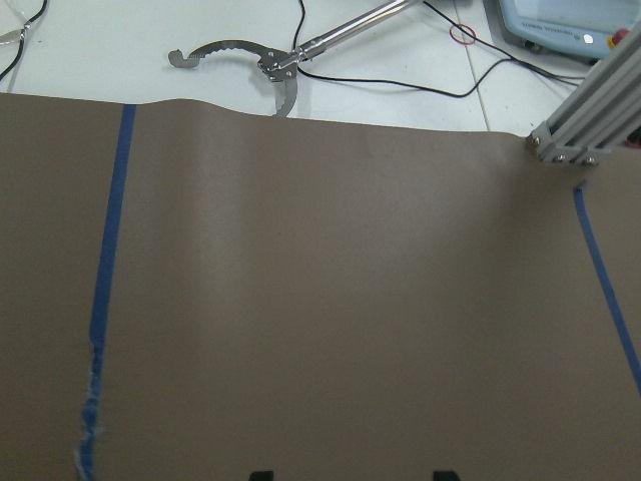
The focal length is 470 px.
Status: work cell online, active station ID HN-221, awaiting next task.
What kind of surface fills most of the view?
A flat brown sheet
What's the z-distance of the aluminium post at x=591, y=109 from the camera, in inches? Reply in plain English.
The distance between the camera and the aluminium post at x=591, y=109 comes out to 15.0 inches.
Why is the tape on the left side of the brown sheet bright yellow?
The tape on the left isn't yellow; it is blue.
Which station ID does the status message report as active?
HN-221
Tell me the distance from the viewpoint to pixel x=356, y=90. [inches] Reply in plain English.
In this image, the depth of pixel x=356, y=90 is roughly 23.2 inches.
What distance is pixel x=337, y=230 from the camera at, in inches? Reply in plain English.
In camera coordinates, pixel x=337, y=230 has a depth of 14.6 inches.
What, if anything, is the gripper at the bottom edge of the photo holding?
The gripper isn't holding anything.
